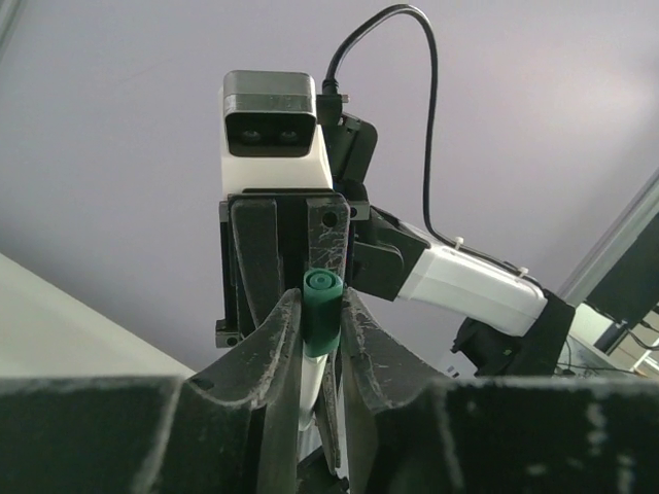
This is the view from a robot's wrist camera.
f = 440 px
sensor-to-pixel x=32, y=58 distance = 28 inches.
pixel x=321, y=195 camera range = 9 inches.
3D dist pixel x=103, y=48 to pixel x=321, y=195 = 26 inches.
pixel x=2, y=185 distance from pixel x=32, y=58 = 9 inches.
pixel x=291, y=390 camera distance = 4 inches.
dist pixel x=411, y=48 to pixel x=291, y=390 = 29 inches.
